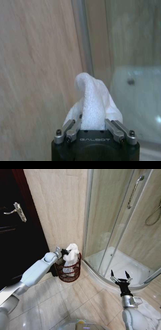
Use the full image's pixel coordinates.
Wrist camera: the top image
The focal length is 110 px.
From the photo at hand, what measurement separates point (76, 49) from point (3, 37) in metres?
0.297

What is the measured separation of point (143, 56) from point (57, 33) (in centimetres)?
34.1

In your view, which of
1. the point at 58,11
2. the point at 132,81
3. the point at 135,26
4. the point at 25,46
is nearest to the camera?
the point at 25,46

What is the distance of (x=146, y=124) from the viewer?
1.796 feet

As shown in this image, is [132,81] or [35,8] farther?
[132,81]

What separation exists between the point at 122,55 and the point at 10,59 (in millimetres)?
406

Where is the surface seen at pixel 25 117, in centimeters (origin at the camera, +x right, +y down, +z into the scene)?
(-13.4, 6.9, 27.6)

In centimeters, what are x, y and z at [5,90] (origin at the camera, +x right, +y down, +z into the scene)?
(-15.3, 1.5, 23.1)

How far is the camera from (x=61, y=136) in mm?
131

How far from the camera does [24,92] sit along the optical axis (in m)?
0.268

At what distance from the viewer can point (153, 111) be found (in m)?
0.506

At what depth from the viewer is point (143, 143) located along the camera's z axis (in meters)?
0.577

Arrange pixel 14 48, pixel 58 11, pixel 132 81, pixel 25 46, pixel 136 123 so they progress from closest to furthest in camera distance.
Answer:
1. pixel 14 48
2. pixel 25 46
3. pixel 58 11
4. pixel 132 81
5. pixel 136 123

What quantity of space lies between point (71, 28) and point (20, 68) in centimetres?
25.3

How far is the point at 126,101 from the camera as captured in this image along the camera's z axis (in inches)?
21.41

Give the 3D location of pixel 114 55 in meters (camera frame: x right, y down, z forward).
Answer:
(0.153, -0.082, 0.479)

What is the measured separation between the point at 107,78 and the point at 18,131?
15.76 inches

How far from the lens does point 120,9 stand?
0.405 m

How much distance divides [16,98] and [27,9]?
0.521 feet

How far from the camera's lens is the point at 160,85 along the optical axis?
45.2 cm

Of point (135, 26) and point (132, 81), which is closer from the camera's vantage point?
point (135, 26)

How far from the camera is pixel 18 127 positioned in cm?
25.9

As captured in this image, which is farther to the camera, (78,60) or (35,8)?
(78,60)
